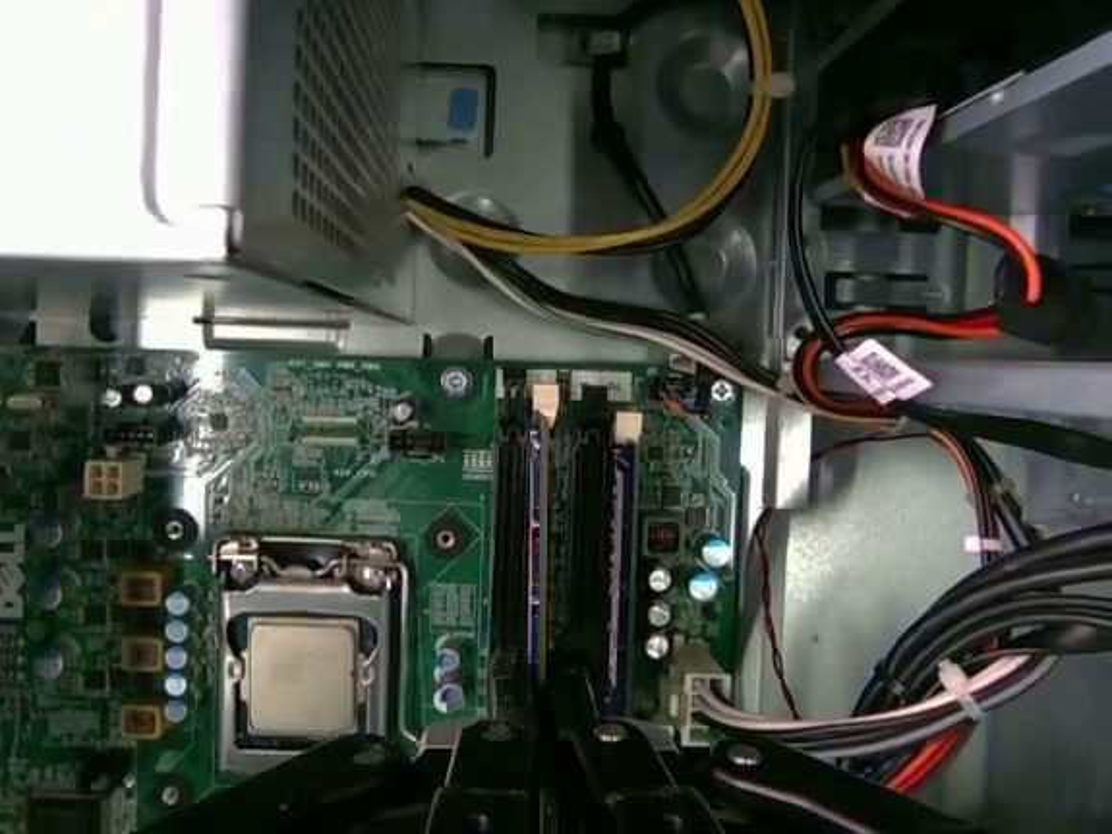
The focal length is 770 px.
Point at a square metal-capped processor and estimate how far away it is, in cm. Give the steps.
Position in the image: (302, 660)
Opposite edges: (301, 618), (301, 736)
Apparent size = 736 - 618 = 118 px
Actual size ~ 3.3 cm
Distance from the camera = focal length * actual size / apparent size = 770 * 3.3 / 118 = 21.5 cm
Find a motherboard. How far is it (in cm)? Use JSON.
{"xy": [165, 571], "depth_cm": 20.7}
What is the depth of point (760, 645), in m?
0.219
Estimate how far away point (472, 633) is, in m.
0.210
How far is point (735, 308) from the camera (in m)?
0.217
